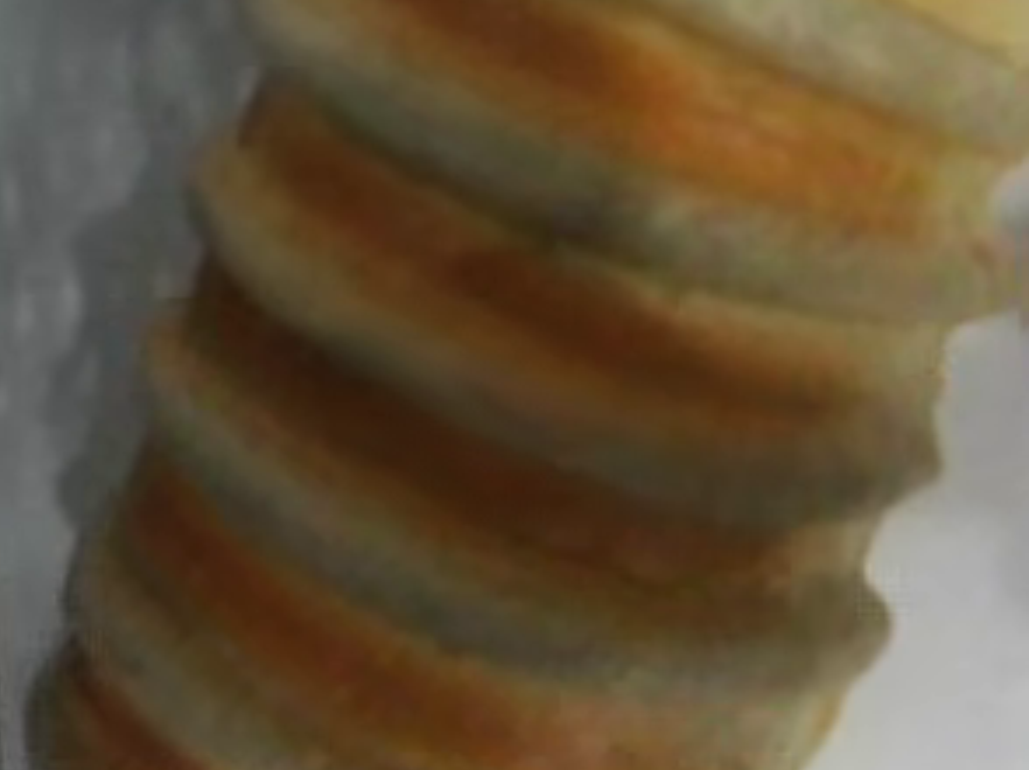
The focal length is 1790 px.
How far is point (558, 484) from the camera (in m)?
0.117
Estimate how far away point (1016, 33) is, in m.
0.119
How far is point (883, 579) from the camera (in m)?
0.156
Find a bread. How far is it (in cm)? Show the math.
Location: (477, 621)
Endpoints: (212, 259), (925, 475)
Apparent size = √((925 − 212)² + (475 − 259)²) = 745 px
True size ≈ 5.3 cm
Distance from the camera = focal length × true size ÷ apparent size = 1790 × 5.3 ÷ 745 = 12.7 cm
